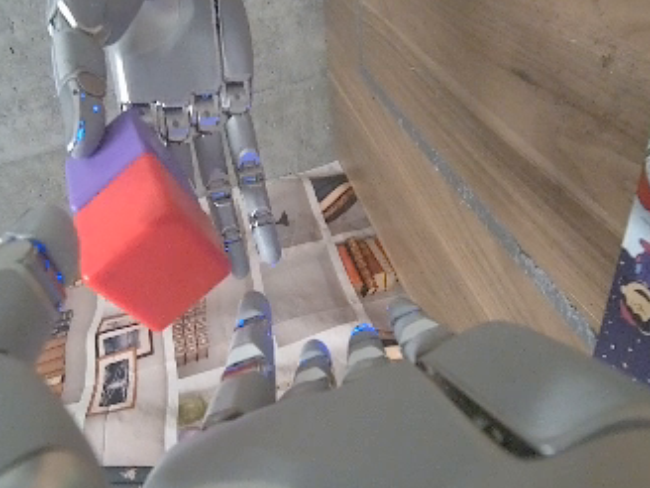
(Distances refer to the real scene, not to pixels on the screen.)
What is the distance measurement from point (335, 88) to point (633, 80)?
685 mm

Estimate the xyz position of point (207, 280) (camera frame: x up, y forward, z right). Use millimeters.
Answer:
(-13, 164, -46)

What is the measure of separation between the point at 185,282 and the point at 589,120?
250mm

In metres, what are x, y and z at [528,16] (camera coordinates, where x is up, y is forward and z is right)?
(0.133, 0.321, 0.128)

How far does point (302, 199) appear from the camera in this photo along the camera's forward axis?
3.173 ft

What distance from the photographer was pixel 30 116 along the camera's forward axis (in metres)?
0.81

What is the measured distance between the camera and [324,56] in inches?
36.19

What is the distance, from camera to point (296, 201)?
965 millimetres

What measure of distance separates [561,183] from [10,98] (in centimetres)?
90.4

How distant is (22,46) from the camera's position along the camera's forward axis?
75.3 cm

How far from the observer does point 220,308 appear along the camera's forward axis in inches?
29.06

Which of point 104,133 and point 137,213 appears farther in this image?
point 104,133

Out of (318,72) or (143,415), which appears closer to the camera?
(143,415)

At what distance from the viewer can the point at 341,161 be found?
0.96m

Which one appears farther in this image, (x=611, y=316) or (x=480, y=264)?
(x=480, y=264)

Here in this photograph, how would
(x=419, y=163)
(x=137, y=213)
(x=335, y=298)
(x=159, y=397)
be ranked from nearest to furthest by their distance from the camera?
(x=137, y=213)
(x=419, y=163)
(x=159, y=397)
(x=335, y=298)

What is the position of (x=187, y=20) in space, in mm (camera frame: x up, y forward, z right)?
(119, 266, -83)

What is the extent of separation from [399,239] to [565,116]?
0.39 metres

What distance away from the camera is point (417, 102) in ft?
1.72

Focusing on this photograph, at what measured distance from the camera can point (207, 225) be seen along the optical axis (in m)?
0.18

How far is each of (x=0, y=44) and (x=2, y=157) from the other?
203 mm

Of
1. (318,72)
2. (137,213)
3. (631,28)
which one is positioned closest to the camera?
(137,213)

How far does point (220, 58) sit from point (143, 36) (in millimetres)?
47
